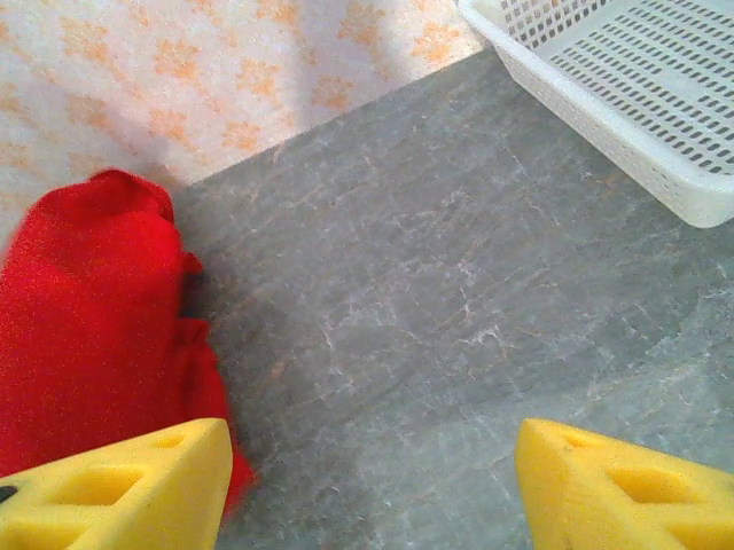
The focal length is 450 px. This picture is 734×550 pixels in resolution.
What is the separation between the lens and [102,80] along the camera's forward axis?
53.6 centimetres

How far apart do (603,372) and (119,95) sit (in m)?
0.61

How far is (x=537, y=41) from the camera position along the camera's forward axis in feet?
1.63

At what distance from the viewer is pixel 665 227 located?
36.1 cm

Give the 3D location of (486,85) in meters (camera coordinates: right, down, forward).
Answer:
(0.136, -0.219, 0.526)

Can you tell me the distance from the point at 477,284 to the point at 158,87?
0.46 m

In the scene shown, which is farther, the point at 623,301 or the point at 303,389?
the point at 303,389

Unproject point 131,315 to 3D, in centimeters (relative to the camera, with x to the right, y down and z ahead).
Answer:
(-21.5, 4.0, 39.8)

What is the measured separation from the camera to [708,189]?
25.8cm

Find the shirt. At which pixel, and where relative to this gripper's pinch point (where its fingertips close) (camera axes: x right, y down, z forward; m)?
[92,309], offset (-0.236, -0.003, 0.281)

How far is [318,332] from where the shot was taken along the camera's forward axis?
448 millimetres

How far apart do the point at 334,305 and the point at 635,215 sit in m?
0.28

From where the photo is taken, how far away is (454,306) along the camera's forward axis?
15.81 inches

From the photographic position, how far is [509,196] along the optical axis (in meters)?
0.43

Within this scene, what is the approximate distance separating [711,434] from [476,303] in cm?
18.4

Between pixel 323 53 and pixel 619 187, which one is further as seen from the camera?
pixel 323 53

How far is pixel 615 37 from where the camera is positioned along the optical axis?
0.47 meters
